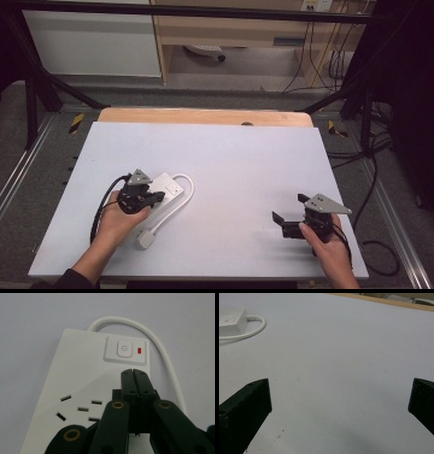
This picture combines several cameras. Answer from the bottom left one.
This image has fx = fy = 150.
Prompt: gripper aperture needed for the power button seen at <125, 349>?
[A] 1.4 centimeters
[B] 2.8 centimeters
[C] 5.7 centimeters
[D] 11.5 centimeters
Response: [A]

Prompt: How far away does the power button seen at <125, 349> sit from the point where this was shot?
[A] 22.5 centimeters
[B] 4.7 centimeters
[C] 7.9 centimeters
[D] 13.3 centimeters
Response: [D]

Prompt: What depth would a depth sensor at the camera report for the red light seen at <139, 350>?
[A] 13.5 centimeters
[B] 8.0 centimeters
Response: [A]

